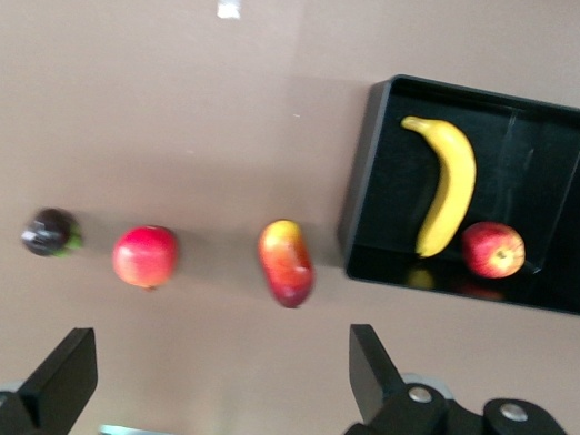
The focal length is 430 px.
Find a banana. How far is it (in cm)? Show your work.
Position in the image: (445, 138)
Endpoints: (435, 120), (449, 241)
Size in pixels = sqrt((449 - 435)^2 + (241 - 120)^2) = 122 px
Real size: about 16.3 cm
Distance from the camera = focal length * real size / size in pixels = 430 * 16.3 / 122 = 57.5 cm
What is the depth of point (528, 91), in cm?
56.0
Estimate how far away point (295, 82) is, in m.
0.55
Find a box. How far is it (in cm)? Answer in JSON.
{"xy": [539, 151], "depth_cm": 57.8}
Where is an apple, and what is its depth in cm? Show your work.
Position in the image: (491, 246)
Endpoints: (493, 222), (493, 277)
Size in pixels = 277 - 222 = 55 px
Real size: about 7.3 cm
Distance from the camera = focal length * real size / size in pixels = 430 * 7.3 / 55 = 57.1 cm
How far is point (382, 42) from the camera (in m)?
0.54
